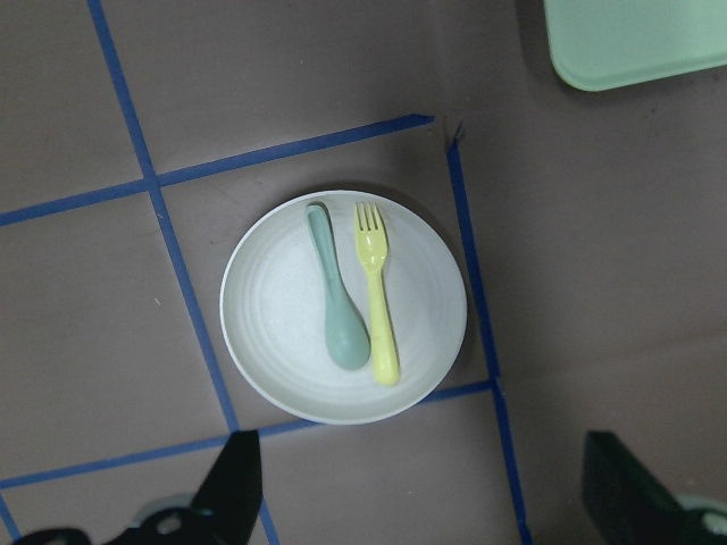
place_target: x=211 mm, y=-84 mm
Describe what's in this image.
A top-down wrist-camera view of a round white plate holding a yellow fork and a blue-green utensil, on a grey-brown surface marked with blue tape, with a pale green item at the top right and dark gripper parts along the bottom.
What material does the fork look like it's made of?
Plastic, by the look of it
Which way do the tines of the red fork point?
The fork is yellow, and its tines point toward the top of the image.
Estimate the distance from the camera to the plate near [278, 329]. (in centimeters) Round it.
About 47 cm
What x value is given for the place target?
211 mm
